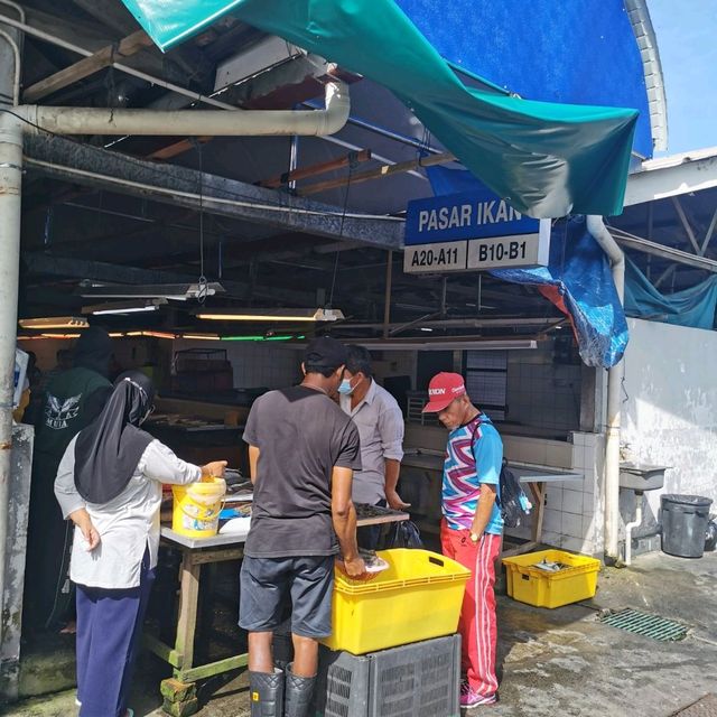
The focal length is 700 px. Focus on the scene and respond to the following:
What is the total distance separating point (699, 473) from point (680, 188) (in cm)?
439

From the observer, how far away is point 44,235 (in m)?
8.32

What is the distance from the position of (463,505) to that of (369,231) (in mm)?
2854

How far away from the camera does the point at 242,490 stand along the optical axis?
17.5 feet

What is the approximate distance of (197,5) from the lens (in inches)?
103

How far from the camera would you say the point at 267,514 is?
3.69m

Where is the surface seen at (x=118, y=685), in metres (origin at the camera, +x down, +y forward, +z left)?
(1.74, 3.75, 1.28)

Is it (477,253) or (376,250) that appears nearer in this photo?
(477,253)

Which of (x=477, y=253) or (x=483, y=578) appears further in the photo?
(x=477, y=253)

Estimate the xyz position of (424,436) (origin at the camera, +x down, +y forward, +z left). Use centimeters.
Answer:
(108, 981, -91)

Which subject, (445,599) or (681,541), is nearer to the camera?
(445,599)

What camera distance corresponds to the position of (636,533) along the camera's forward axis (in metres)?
8.63

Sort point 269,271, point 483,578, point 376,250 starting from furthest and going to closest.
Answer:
point 269,271, point 376,250, point 483,578

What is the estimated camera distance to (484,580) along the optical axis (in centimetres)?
450

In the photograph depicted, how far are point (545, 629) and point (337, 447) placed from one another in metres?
3.44

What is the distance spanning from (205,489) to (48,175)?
210 centimetres

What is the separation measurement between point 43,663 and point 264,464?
2.12 m

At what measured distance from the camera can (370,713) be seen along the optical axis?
3.68m

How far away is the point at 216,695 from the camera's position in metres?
4.41

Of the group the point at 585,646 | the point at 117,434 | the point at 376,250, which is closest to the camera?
the point at 117,434

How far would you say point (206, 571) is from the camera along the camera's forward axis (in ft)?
16.5

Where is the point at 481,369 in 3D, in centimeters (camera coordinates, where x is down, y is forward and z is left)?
(20, 1318, -229)

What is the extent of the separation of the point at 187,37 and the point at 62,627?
13.2 ft
